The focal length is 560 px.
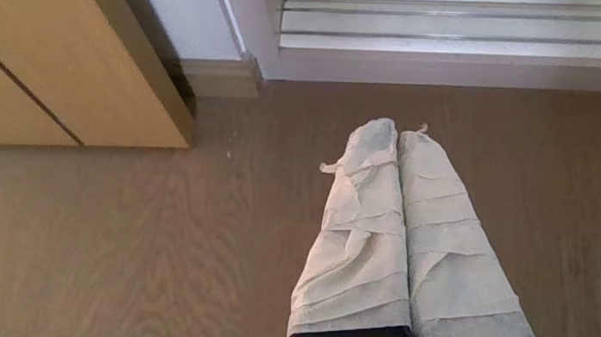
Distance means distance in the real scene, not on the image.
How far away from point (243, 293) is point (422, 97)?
36.7 centimetres

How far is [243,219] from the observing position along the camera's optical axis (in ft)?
2.43

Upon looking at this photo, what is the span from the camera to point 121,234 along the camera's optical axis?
75.0 centimetres

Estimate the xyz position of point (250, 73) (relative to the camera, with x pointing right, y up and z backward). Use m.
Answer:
(-0.067, 0.131, -0.779)

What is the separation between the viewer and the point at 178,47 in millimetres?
749

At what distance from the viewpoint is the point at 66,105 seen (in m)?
0.69

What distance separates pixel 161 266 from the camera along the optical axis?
72.6 cm

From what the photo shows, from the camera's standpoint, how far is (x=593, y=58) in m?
0.72

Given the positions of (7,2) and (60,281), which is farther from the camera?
(60,281)

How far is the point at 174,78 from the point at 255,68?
113 millimetres

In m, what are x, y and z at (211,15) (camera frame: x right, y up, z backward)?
(-0.106, 0.185, -0.682)

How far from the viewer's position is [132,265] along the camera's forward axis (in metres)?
0.73

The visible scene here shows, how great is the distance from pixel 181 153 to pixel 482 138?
0.42 meters

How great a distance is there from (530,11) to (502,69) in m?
0.09

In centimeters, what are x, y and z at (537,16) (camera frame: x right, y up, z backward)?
(33.0, 21.2, -75.6)

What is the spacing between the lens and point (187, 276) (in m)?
0.72

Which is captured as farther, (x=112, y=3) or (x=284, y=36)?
(x=284, y=36)

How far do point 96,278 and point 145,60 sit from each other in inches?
11.55

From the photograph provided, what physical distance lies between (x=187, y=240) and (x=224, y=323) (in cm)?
11.9

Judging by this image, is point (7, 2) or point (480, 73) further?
point (480, 73)

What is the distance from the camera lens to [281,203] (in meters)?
0.74
